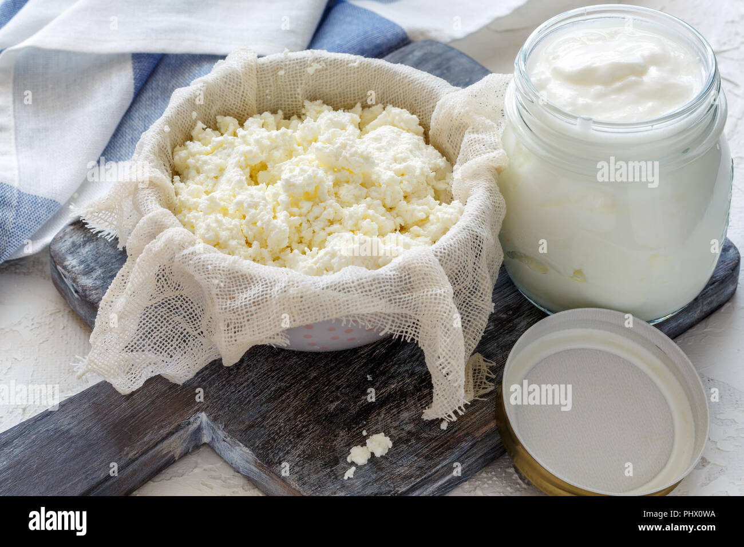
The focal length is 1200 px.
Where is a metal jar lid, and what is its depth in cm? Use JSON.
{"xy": [600, 406], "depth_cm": 47.8}
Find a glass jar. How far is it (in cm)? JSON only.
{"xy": [603, 210], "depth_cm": 46.3}
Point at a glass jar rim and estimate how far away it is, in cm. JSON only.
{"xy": [627, 14], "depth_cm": 49.8}
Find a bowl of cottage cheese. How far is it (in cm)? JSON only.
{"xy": [315, 194], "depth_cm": 47.0}
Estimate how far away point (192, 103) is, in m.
0.52
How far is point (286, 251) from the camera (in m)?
0.47
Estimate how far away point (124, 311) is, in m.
0.46
